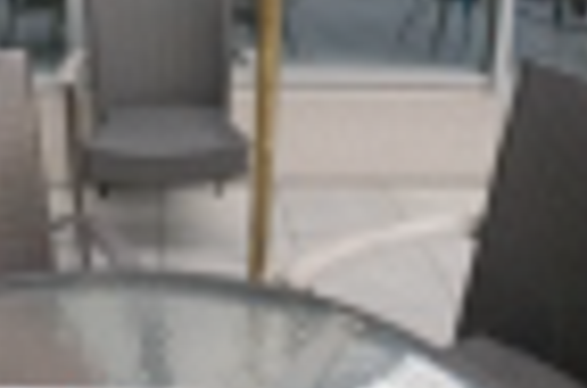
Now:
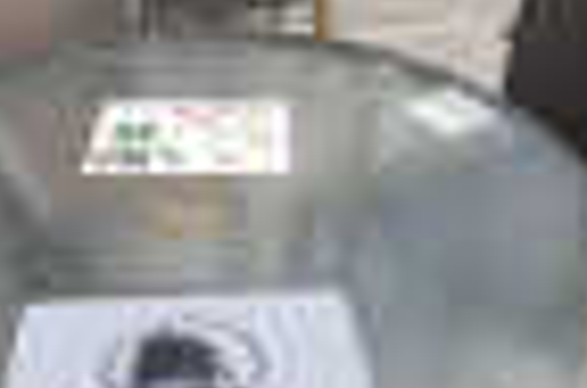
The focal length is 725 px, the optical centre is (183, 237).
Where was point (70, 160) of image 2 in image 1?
out of view
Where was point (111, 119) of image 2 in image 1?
out of view
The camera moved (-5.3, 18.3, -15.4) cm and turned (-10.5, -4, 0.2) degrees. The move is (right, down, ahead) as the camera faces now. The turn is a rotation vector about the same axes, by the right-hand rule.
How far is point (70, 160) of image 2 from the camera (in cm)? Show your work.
Match in image 1: out of view, so can't triangulate
Estimated depth ≈ 77.8 cm
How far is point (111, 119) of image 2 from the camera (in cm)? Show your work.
Match in image 1: out of view, so can't triangulate
Estimated depth ≈ 84.1 cm
